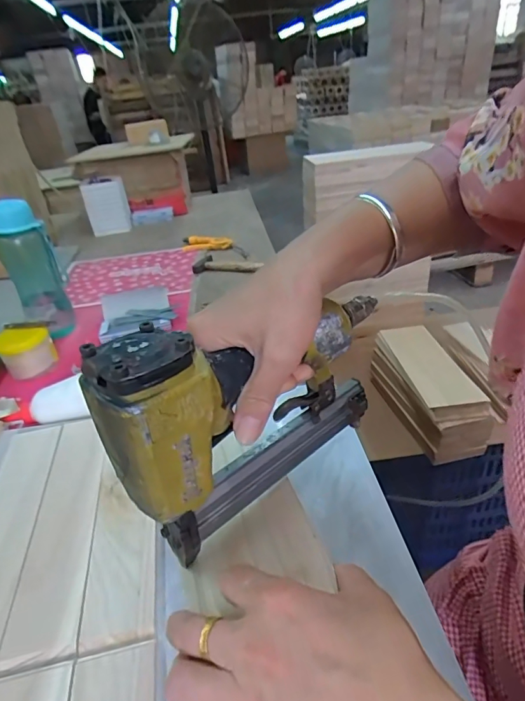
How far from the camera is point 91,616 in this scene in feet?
1.120

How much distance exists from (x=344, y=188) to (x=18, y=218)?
0.628 m

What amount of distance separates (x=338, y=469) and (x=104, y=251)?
1140 mm

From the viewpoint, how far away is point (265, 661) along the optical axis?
21.2cm

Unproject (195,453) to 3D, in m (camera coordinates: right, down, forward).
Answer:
(-0.038, 0.058, 0.243)

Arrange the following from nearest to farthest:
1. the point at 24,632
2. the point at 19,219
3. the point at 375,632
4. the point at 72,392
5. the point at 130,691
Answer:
the point at 375,632 < the point at 130,691 < the point at 24,632 < the point at 72,392 < the point at 19,219

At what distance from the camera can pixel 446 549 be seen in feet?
3.441

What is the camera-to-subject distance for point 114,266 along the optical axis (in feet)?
3.526

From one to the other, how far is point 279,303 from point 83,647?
295 millimetres

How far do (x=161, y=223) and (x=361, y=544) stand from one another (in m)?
1.228

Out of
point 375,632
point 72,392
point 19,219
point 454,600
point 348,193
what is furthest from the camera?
point 348,193

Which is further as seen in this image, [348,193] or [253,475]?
[348,193]

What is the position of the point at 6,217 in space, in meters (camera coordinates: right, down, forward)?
(-0.395, -0.205, 0.667)

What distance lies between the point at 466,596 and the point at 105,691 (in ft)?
0.977

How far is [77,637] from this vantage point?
12.98 inches

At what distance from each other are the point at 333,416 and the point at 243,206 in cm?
127.3

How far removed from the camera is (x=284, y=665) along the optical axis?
8.24 inches

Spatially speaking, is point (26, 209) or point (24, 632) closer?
point (24, 632)

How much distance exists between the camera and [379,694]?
0.189 meters

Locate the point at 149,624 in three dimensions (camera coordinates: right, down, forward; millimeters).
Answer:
(-87, 210, 332)

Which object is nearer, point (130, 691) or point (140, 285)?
point (130, 691)

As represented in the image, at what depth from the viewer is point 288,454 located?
34.4cm

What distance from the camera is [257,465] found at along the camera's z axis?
0.324 meters
